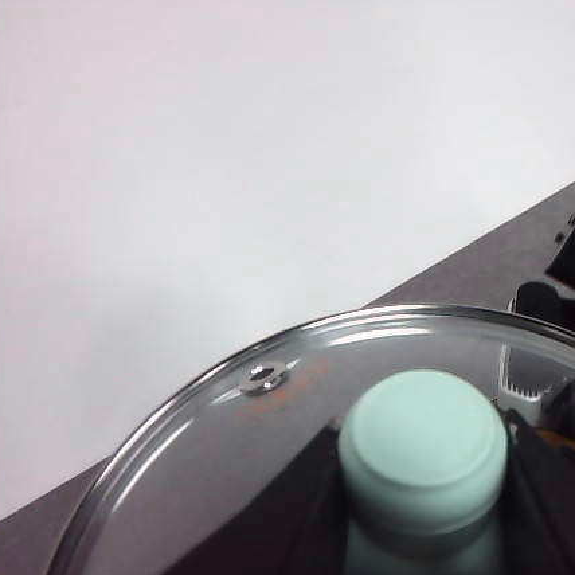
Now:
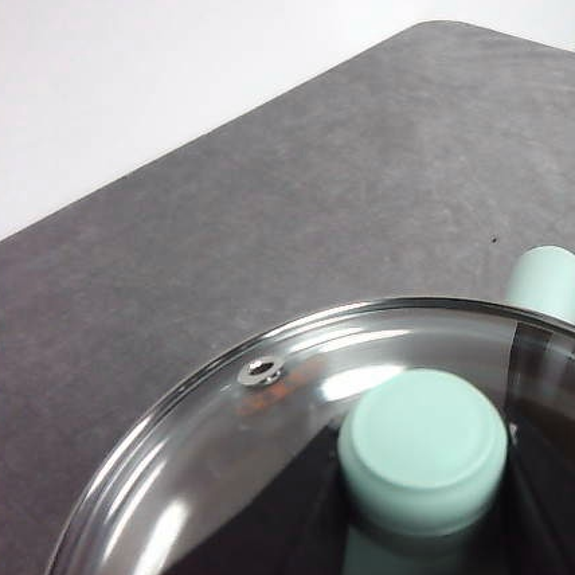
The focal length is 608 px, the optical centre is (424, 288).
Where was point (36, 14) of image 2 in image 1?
[371, 207]
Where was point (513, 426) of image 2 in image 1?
on the gripper
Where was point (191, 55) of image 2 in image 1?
[440, 216]
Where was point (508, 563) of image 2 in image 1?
on the gripper
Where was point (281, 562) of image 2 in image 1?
on the gripper
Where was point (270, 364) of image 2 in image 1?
moved
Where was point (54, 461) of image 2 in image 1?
hidden
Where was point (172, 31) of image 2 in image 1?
[432, 205]
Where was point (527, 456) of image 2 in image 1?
on the gripper
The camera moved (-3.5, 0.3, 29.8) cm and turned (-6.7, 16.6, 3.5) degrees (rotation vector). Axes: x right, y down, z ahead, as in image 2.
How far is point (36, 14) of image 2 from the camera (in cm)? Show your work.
In image 1: (371, 207)
Lens distortion: small
Without the rotation = (371, 207) rotated by (6.7, -16.6, -3.5) degrees = (172, 133)
Parallax in x = 172 - 36 = 136 px
Pixels from centre = 172 - 424 = -252 px
Depth = (focal length * move right - pixels from centre * move ahead) / parallax = (608 * (-3.5) - (-252) * 29.8) / 136 = (-2128 - (-7509.6)) / 136 = 5381.6 / 136 = 39.6 cm
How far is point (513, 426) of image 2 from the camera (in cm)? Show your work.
In image 1: it moves with the camera, so can't triangulate
Depth by eye: about 11.3 cm
